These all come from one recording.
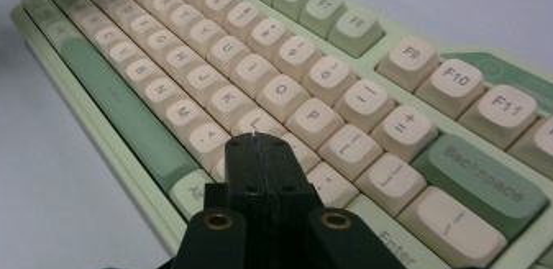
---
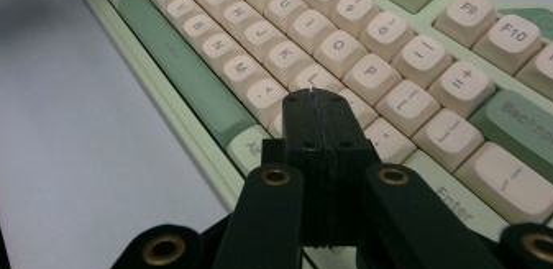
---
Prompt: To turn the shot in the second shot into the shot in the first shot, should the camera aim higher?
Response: yes

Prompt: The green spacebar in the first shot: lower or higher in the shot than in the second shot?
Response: lower

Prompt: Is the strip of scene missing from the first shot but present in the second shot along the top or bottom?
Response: bottom

